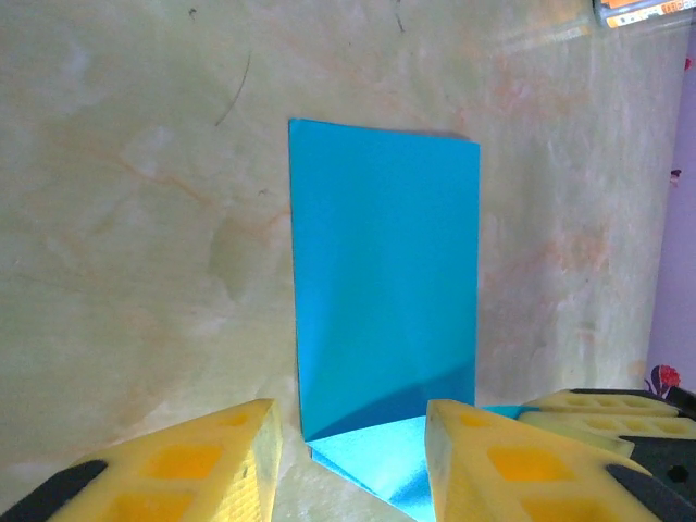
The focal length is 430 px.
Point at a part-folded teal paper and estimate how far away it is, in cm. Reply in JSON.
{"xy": [385, 200], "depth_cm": 14.9}
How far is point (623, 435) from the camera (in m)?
0.150
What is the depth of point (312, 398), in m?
0.133
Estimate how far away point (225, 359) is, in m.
0.110
